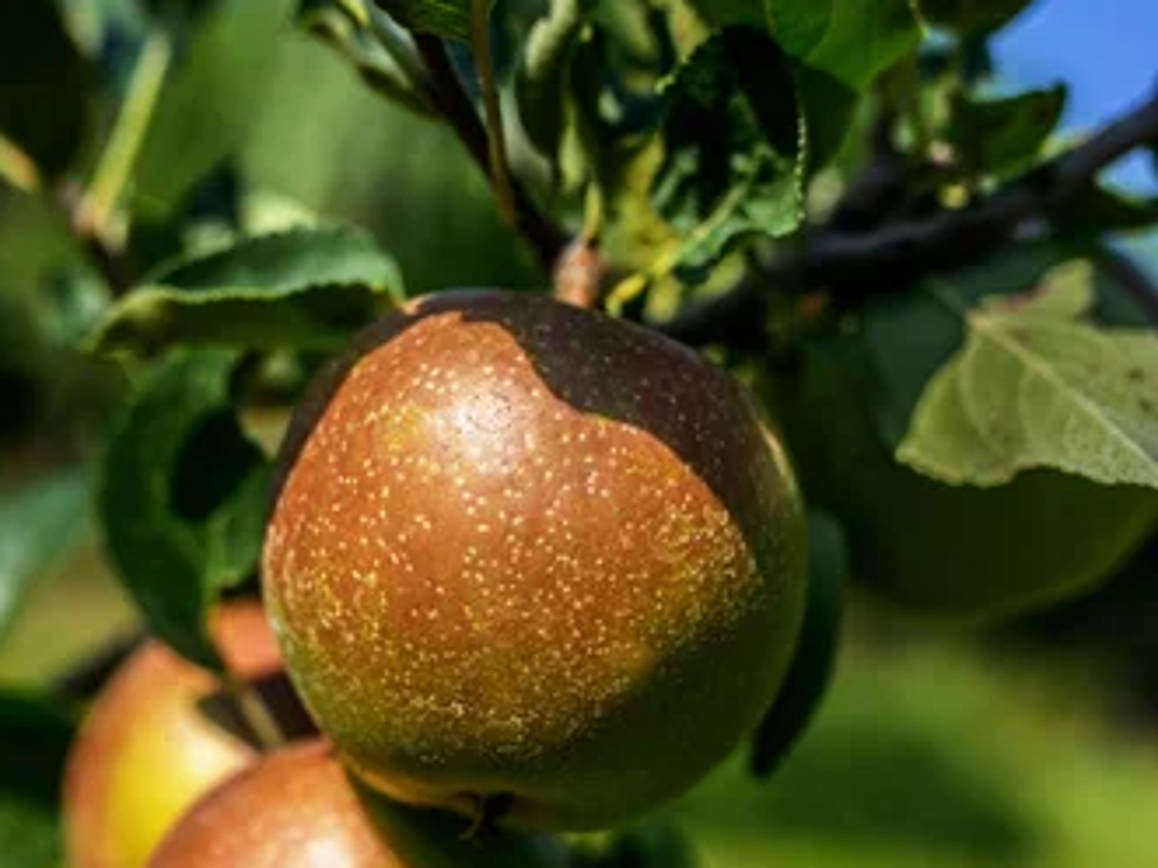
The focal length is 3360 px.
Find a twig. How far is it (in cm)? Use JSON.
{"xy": [481, 148], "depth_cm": 43.6}
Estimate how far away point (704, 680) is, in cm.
40.5
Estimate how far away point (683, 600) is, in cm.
39.8
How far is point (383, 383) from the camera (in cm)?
40.7
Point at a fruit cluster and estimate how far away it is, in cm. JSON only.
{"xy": [488, 705], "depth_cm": 39.8}
